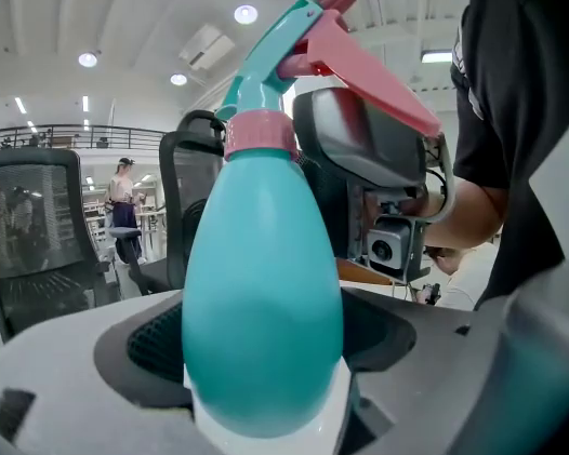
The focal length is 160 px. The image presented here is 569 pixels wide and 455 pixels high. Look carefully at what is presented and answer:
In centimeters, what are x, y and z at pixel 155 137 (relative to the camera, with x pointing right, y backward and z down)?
(-426.2, -392.6, -296.7)

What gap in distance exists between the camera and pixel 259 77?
3.05 inches

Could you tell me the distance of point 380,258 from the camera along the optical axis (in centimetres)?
13.0

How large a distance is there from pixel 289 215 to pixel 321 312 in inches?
1.96

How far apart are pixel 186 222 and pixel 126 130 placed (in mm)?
5829

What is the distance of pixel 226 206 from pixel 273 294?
1.87 inches

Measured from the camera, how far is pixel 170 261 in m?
0.508

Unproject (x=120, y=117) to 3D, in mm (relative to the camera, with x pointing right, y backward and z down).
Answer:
(-4809, -2737, -3240)

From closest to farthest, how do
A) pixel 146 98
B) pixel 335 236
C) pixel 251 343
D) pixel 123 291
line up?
pixel 251 343, pixel 335 236, pixel 123 291, pixel 146 98

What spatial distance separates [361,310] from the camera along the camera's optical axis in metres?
0.083

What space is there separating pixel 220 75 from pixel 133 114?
3096mm

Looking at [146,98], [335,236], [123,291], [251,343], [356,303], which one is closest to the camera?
[251,343]

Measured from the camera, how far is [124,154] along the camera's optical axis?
321.6cm

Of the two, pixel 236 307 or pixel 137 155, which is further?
pixel 137 155

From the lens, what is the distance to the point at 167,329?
0.219 feet

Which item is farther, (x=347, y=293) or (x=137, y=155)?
(x=137, y=155)

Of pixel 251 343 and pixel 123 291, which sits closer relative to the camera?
pixel 251 343

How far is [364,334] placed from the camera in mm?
81

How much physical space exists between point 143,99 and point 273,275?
659.6 cm

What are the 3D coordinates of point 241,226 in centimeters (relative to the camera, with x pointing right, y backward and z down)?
(-2.0, -7.5, 0.0)

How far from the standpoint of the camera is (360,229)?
147 mm

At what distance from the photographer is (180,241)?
52.4 centimetres
